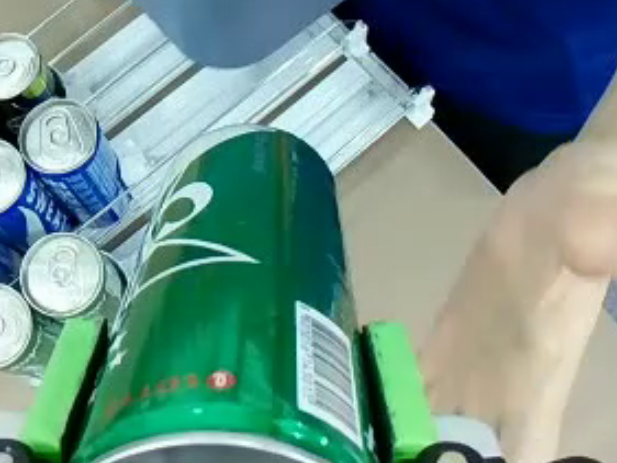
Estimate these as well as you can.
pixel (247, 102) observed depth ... 63.4 cm
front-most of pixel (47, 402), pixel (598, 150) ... pixel (47, 402)
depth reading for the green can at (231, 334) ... 11.8 cm
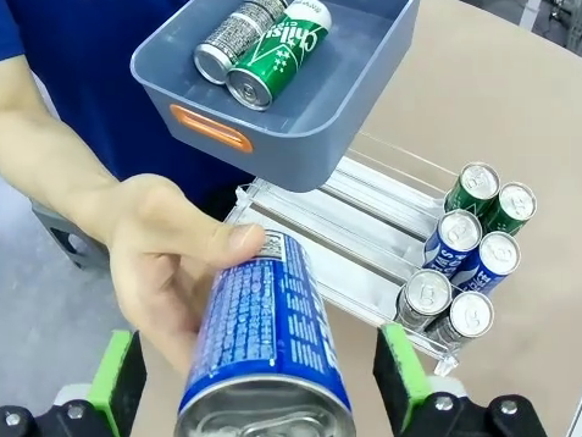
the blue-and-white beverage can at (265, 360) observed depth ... 11.1 cm
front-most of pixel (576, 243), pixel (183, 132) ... pixel (183, 132)
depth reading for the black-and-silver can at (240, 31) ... 40.7 cm
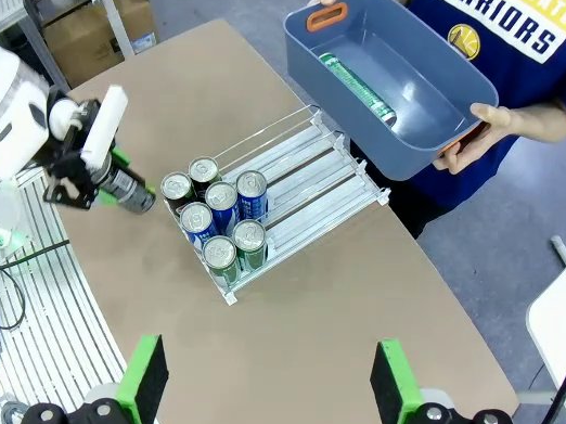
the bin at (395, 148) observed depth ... 48.9 cm
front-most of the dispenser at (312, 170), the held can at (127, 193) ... the held can
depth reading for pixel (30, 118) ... 29.1 cm
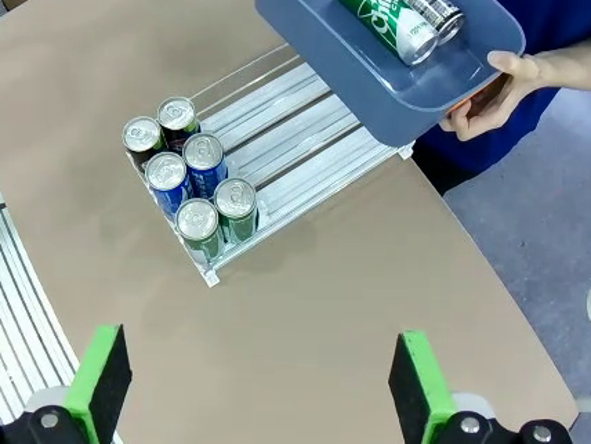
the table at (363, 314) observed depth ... 70.1 cm
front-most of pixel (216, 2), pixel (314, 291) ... pixel (314, 291)
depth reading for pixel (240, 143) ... 76.4 cm
